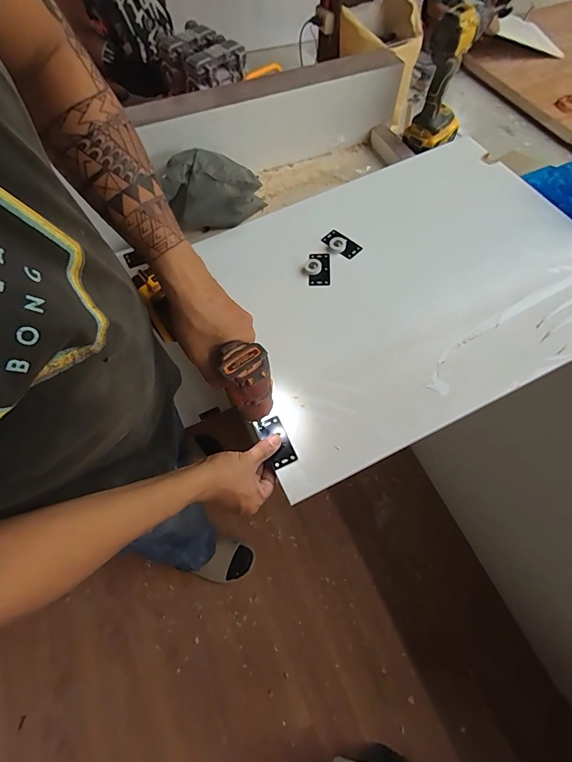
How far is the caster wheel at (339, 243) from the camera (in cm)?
69.4
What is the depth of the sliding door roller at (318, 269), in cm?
67.4
